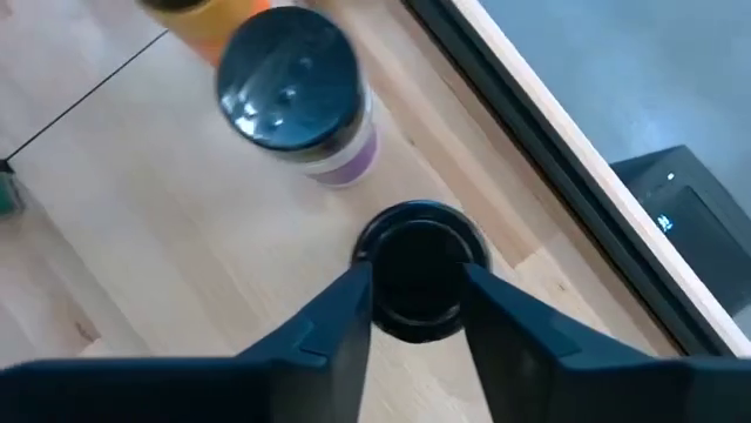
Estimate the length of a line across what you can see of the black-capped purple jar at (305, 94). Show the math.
Physical span ~ 4.1 cm
Edge pixels: (271, 152), (342, 33)
Apparent span = sqrt((342 - 271)**2 + (152 - 33)**2) = 139 px
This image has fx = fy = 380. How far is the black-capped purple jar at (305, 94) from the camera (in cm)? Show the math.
Distance from the camera = focal length * physical span / apparent span = 380 * 4.1 / 139 = 11.2 cm
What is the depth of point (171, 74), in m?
0.229
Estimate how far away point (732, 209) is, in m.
0.534
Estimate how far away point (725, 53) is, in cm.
102.2
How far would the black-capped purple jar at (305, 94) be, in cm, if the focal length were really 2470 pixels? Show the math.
Distance from the camera = focal length * physical span / apparent span = 2470 * 4.1 / 139 = 72.9 cm
